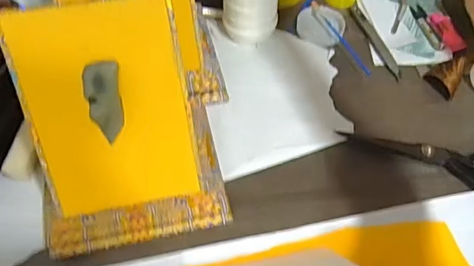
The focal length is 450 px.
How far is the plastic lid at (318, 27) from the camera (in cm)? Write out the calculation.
Edges: (295, 27), (345, 27)
Physical size ≈ 7.5 cm
Size in the image = 345 - 295 = 50 px
Distance from the camera = focal length * physical size / size in the image = 450 * 7.5 / 50 = 67.5 cm
